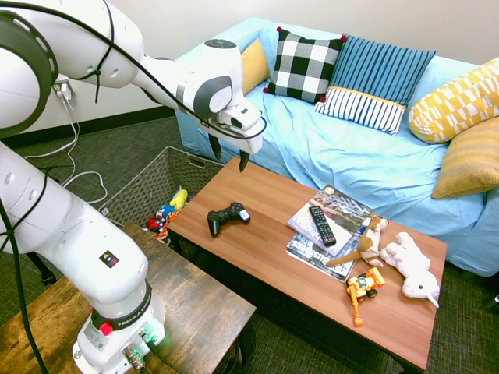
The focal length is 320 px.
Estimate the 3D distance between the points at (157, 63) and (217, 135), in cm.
39.1
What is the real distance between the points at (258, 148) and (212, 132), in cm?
14.4
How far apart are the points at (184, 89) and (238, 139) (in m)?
0.21
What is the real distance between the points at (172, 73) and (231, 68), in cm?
12.4
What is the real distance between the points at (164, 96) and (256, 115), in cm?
22.1
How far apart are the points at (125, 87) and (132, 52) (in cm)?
4.9
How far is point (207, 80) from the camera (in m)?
0.65
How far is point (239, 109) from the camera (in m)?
0.77
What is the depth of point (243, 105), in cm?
77.7
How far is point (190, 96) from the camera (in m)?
0.65
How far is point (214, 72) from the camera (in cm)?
65.5
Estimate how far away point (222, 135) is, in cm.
85.1
